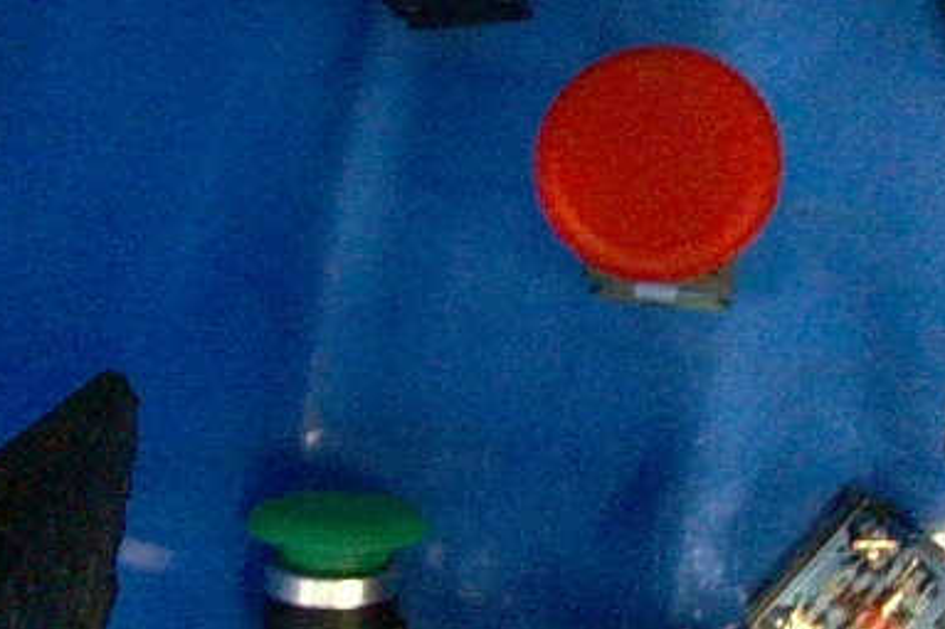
left or right the red button: right
axial distance tip to the red button (centimeters): 5.7
